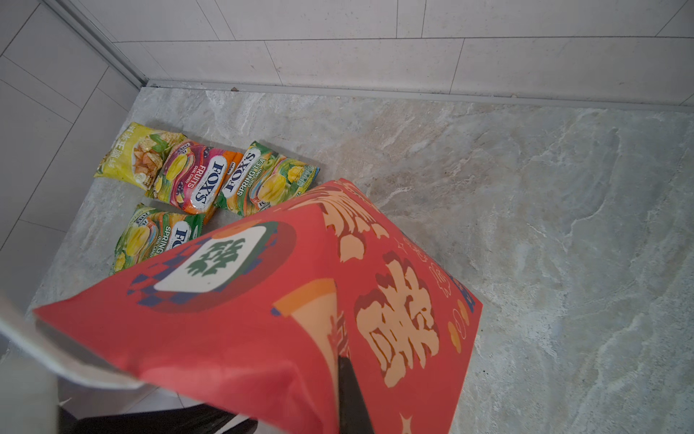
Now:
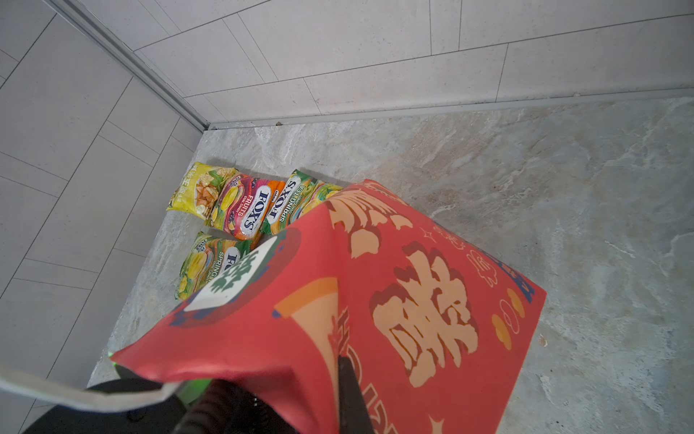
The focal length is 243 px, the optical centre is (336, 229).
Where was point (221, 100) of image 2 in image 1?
[164, 53]
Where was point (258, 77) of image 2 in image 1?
[212, 33]
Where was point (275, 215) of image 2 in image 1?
[232, 188]
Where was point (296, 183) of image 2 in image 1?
[255, 156]
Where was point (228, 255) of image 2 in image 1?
[176, 230]
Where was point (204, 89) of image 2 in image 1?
[142, 36]
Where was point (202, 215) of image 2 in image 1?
[142, 184]
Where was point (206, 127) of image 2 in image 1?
[144, 83]
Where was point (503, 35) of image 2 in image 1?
[461, 30]
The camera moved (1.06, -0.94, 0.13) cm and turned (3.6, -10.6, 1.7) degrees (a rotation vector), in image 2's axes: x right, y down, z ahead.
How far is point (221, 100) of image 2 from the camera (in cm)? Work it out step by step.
Same point in image 1: (164, 53)
Lens distortion: small, but non-square pixels can throw off triangulation
Estimated depth ≈ 61.9 cm
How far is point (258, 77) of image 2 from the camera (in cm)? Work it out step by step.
Same point in image 1: (212, 33)
Lens distortion: small, but non-square pixels can throw off triangulation
Estimated depth ≈ 51.0 cm
